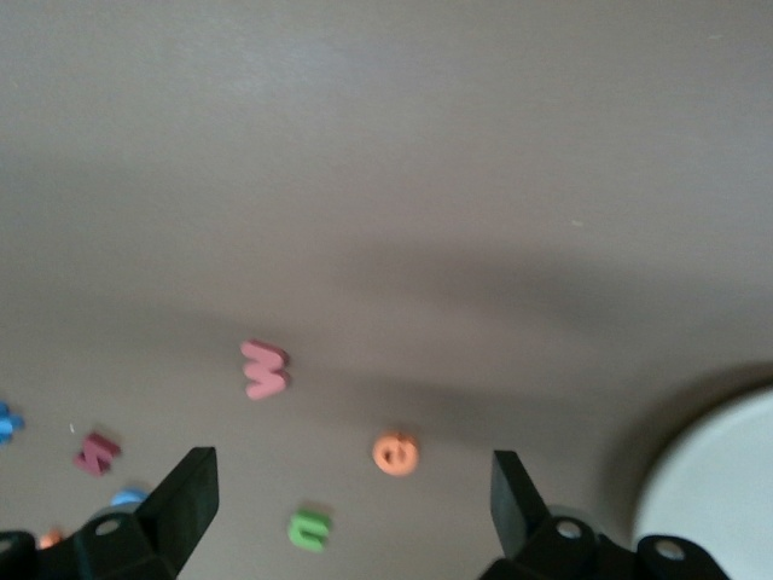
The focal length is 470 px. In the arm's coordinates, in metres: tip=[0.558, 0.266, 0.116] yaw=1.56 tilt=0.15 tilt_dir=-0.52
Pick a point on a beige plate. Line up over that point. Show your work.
Beige plate: pixel (713, 496)
Where the gripper would land: (383, 343)
Error right in the image ≈ 0.200 m
Error up in the image ≈ -0.095 m
Image right, in the arm's axes = (cos(yaw), sin(yaw)) = (cos(1.56), sin(1.56)) = (0.011, 1.000)
Image up, in the arm's axes = (-sin(yaw), cos(yaw)) = (-1.000, 0.011)
Move = error right × image right + error up × image up = 0.200 × (0.011, 1.000) + (-0.095) × (-1.000, 0.011) = (0.097, 0.199) m
Target = tip + move = (0.558, 0.266) + (0.097, 0.199) = (0.655, 0.465) m
Length of the move = √(0.097² + 0.199²) = 0.221 m
Already lined up (within 0.02 m)? 0.221 ≥ 0.02, so no
